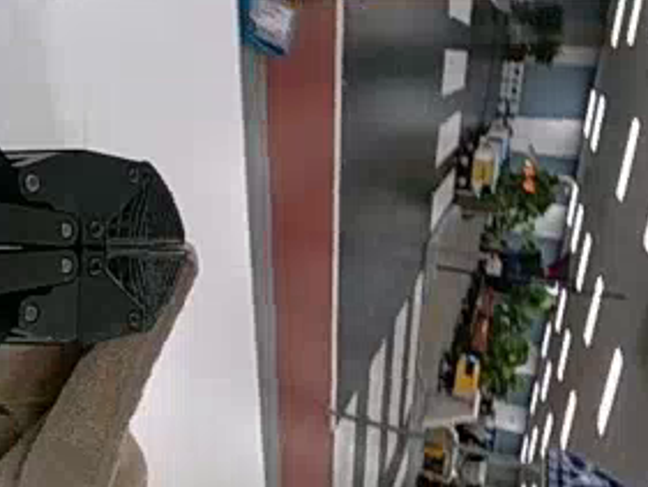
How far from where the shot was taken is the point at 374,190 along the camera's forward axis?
4.132 meters

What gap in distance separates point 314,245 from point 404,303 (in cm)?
306.2

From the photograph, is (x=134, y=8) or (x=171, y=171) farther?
(x=171, y=171)

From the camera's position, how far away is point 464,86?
25.964 ft

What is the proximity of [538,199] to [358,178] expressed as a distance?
627.0 centimetres

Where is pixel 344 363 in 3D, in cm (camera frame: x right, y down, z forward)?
(17.2, 96.0, 399.2)

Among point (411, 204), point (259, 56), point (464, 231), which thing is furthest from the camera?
point (464, 231)

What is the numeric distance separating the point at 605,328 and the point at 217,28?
8.231m

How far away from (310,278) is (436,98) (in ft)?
12.840

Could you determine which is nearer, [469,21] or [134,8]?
[134,8]

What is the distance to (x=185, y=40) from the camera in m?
0.492

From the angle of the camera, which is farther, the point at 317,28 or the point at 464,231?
the point at 464,231

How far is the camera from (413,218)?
18.771ft

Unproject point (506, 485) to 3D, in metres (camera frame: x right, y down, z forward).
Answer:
(3.975, 5.282, 10.582)

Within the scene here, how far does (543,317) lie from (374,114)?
33.547 ft

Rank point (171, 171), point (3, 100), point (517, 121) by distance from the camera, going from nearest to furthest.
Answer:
point (3, 100)
point (171, 171)
point (517, 121)

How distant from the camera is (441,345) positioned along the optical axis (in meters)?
8.985

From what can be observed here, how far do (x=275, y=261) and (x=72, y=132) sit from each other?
7.333 ft

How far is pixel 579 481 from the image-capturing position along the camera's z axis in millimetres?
3023

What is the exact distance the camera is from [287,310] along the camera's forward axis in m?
2.828

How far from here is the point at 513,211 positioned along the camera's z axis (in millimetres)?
8813

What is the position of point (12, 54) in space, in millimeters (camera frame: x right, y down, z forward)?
(-205, -125, 339)

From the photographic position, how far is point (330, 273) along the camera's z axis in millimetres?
3415
